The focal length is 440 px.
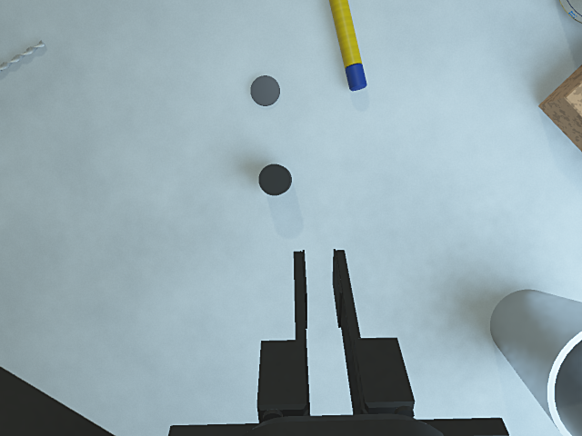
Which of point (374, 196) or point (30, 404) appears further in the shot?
point (30, 404)

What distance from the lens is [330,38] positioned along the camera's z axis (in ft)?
0.914

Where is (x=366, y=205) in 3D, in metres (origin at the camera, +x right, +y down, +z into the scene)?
(0.050, -0.008, 0.287)

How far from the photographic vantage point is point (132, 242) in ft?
0.972

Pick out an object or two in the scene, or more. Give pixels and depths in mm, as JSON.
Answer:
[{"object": "coin", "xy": [265, 91], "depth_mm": 281}, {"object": "cap", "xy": [275, 179], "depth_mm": 266}, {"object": "cup", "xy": [541, 350], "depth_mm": 213}]

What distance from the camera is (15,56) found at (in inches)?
11.25

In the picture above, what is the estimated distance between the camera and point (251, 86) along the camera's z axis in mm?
282

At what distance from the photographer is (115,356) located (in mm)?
304

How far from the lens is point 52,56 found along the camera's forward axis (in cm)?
28.8

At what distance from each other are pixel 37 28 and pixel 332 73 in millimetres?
194

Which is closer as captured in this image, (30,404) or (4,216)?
(4,216)

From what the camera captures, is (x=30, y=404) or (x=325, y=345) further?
(x=30, y=404)

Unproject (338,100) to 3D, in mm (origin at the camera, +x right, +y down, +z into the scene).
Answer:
(31, -75, 282)

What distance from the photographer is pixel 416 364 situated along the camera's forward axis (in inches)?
11.59

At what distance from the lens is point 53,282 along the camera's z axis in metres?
0.301

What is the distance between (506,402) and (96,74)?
34.8cm

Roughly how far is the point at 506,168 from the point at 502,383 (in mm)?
143

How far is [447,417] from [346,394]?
2.76 inches
